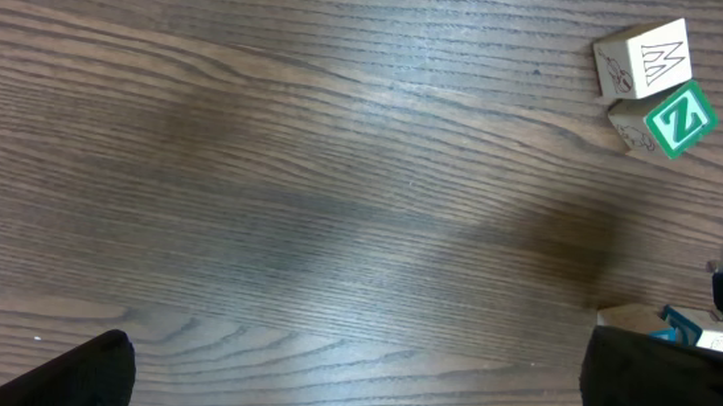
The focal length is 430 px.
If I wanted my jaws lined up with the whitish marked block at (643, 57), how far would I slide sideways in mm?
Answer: Approximately 142 millimetres right.
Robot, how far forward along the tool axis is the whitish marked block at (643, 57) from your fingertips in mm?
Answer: Approximately 147 millimetres.
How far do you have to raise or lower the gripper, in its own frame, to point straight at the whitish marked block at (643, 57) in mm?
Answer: Estimate: 45 millimetres up.
